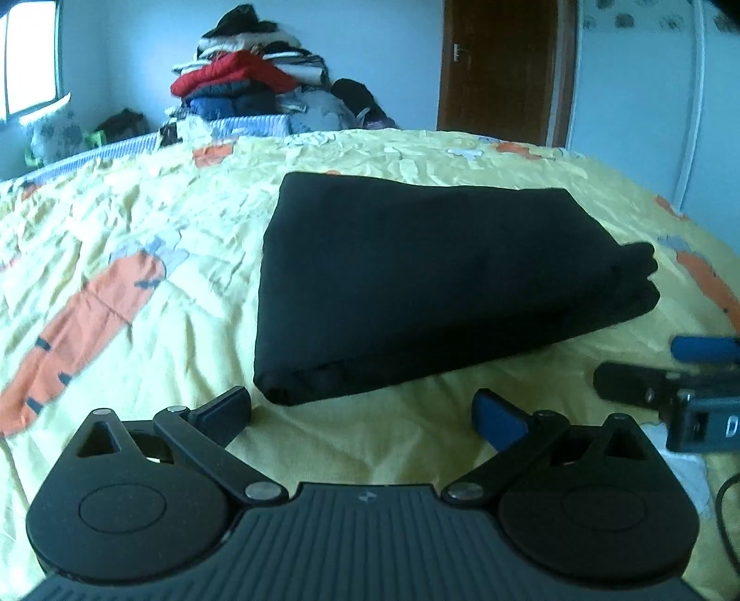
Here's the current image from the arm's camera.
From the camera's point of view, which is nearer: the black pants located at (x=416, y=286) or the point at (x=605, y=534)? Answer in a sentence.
Measured from the camera, the closer of the black pants located at (x=416, y=286) and the point at (x=605, y=534) is the point at (x=605, y=534).

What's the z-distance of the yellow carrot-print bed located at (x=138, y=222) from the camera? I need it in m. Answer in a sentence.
The yellow carrot-print bed located at (x=138, y=222) sits 0.310 meters from the camera.

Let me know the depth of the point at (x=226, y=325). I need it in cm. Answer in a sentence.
From the lens, the point at (x=226, y=325) is about 18.8 centimeters away.

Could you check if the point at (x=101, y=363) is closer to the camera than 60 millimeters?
no

